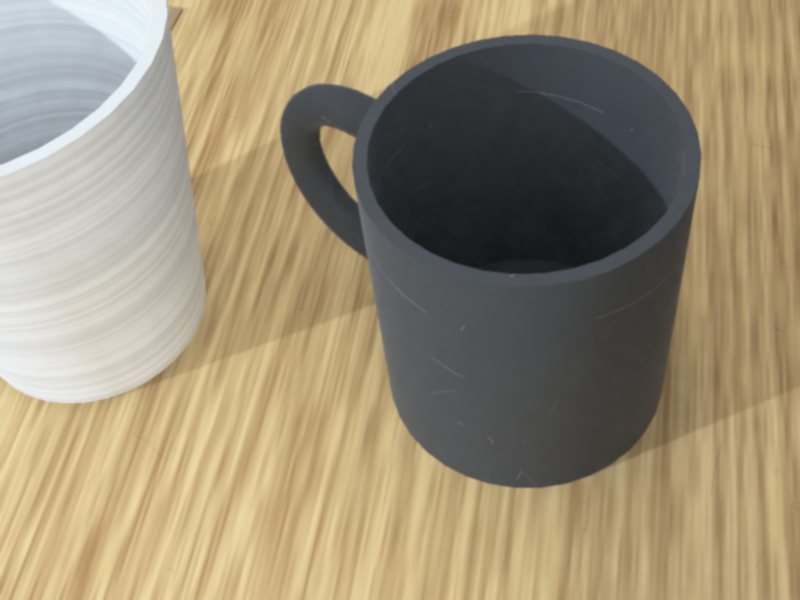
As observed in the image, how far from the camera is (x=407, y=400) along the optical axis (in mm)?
271

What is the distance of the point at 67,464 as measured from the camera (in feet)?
0.951

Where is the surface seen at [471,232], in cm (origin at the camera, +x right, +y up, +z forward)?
(1.9, 1.8, 29.9)

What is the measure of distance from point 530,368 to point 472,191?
68 millimetres

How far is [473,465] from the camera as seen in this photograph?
0.272 meters

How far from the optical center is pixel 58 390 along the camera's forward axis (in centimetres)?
29.3

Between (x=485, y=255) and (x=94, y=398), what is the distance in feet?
0.359

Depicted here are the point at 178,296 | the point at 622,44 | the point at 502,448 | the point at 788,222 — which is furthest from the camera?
the point at 622,44

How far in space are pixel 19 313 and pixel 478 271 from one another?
10.9cm

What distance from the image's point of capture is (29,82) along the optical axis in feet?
0.974

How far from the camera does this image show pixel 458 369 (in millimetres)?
240

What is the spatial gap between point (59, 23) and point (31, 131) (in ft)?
0.115

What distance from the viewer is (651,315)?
9.25 inches

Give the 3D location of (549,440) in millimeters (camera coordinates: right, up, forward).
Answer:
(33, -31, 257)

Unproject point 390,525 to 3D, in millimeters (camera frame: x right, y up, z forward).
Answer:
(-2, -53, 272)

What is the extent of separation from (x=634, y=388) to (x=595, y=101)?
0.213ft

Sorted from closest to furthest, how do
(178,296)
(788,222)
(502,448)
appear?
(502,448), (178,296), (788,222)

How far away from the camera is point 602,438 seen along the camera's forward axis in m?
0.263

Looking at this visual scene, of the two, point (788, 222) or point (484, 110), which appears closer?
point (484, 110)

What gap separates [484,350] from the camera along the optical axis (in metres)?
0.230

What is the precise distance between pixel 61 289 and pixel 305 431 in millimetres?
72

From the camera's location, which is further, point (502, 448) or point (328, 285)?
point (328, 285)

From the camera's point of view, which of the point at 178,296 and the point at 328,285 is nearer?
the point at 178,296
